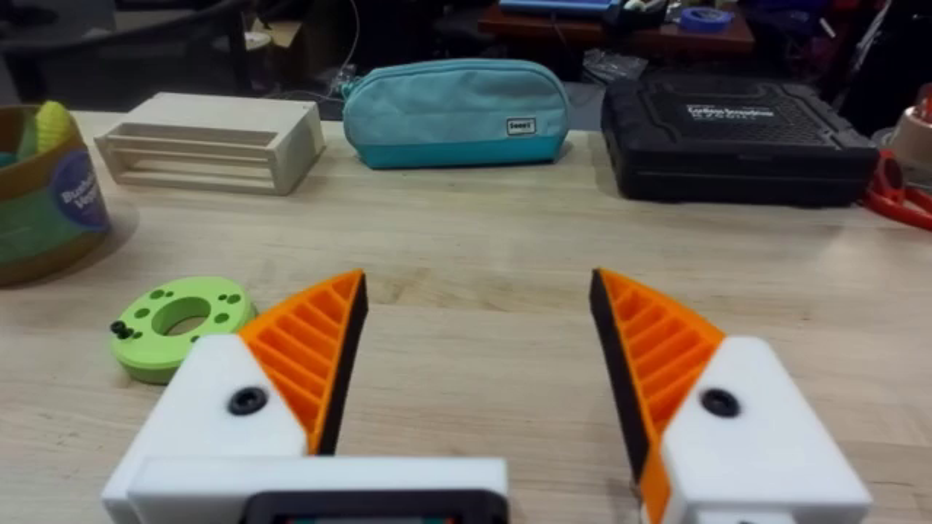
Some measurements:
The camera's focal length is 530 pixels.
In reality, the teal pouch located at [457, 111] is 10.8 centimeters wide.
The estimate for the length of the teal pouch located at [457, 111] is 23.8 centimeters.
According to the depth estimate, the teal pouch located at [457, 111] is 54.5 centimeters from the camera.
